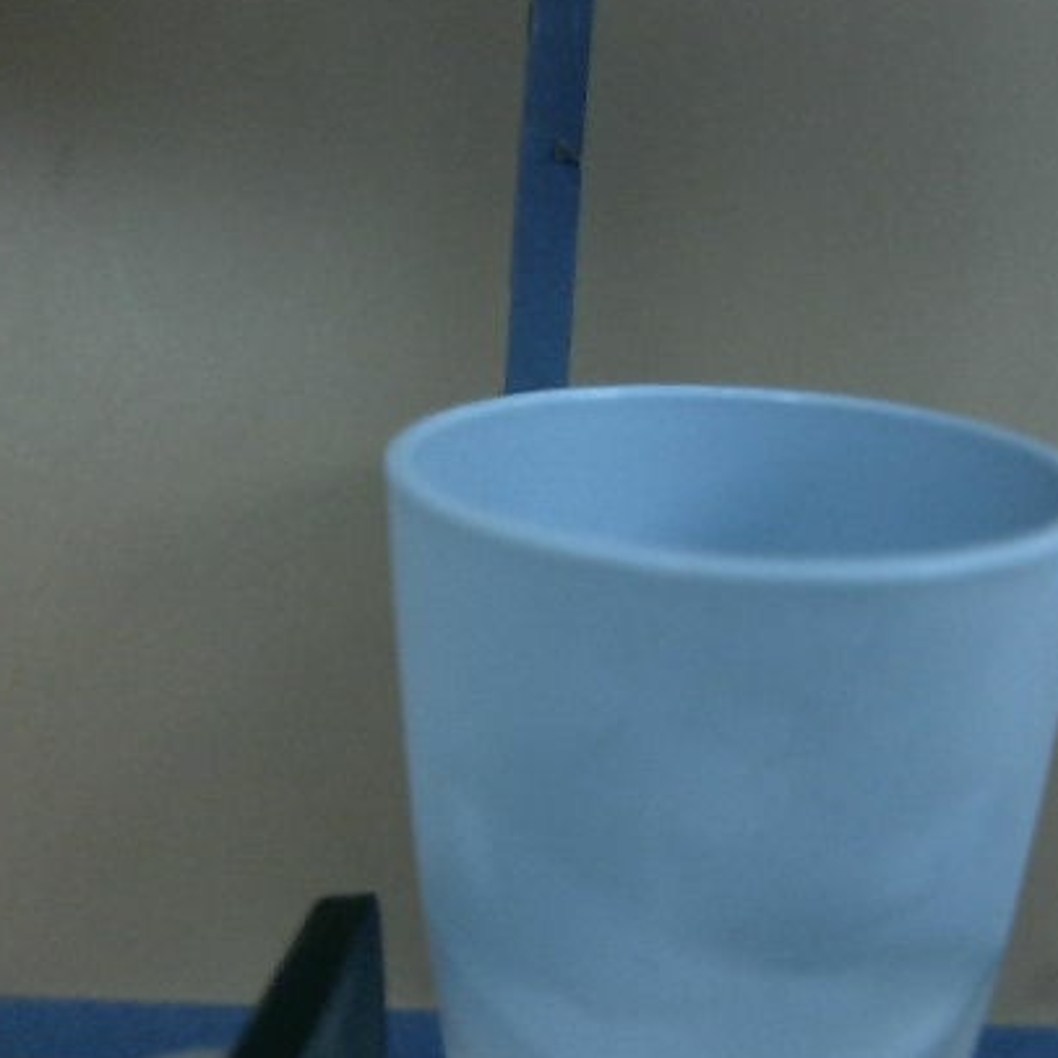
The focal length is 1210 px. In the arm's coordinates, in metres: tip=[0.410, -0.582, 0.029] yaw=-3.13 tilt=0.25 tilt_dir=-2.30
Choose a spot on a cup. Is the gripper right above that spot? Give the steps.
Cup: pixel (738, 639)
Where the gripper would land: (733, 922)
Offset right in the picture ≈ -0.007 m
Offset up in the picture ≈ 0.038 m
Picture right, in the arm's axes = (cos(yaw), sin(yaw)) = (cos(-3.13), sin(-3.13)) = (-1.000, -0.012)
Picture up, in the arm's axes = (-sin(yaw), cos(yaw)) = (0.012, -1.000)
Move = offset right × picture right + offset up × picture up = -0.007 × (-1.000, -0.012) + 0.038 × (0.012, -1.000) = (0.007, -0.038) m
New position = tip + move = (0.410, -0.582) + (0.007, -0.038) = (0.417, -0.620) m
Distance to move = √(0.007² + (-0.038)²) = 0.039 m
Lined up (within 0.02 m)? 0.039 ≥ 0.02, so no
